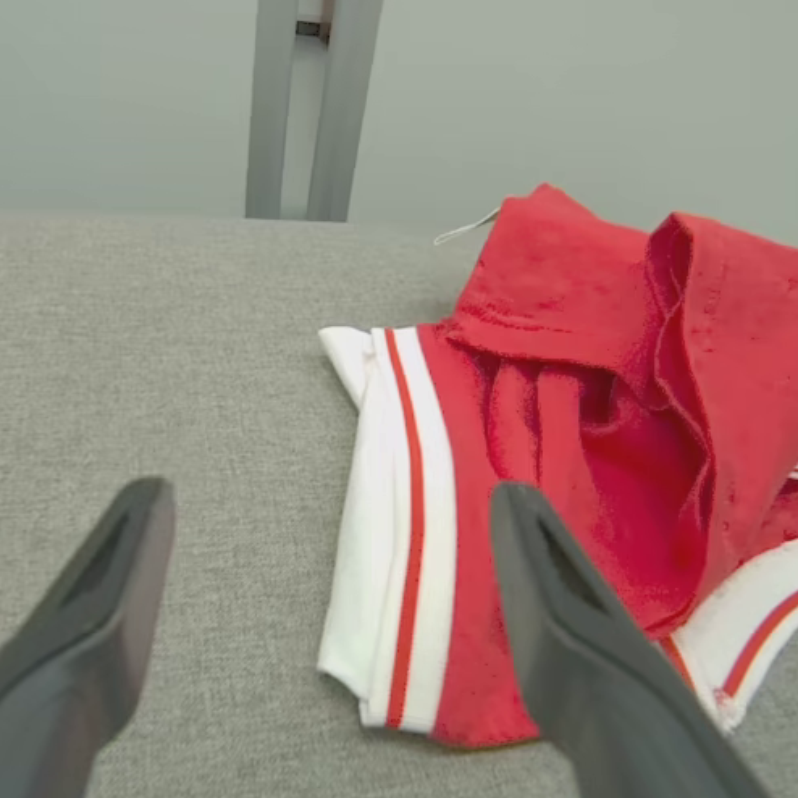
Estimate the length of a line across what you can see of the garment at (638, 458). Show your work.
Actual size ≈ 17.4 cm
Edges: (514, 199), (750, 693)
Size in the image = √((750 - 514)² + (693 - 199)²) = 547 px
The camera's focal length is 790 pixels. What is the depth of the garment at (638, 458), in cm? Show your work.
Depth = focal length · actual size / size in the image = 790 · 17.4 / 547 = 25.1 cm
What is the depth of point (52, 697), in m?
0.072
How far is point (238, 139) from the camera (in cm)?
68.1
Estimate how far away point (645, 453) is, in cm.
23.7
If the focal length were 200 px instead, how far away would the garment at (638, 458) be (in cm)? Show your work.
Depth = focal length · actual size / size in the image = 200 · 17.4 / 547 = 6.4 cm
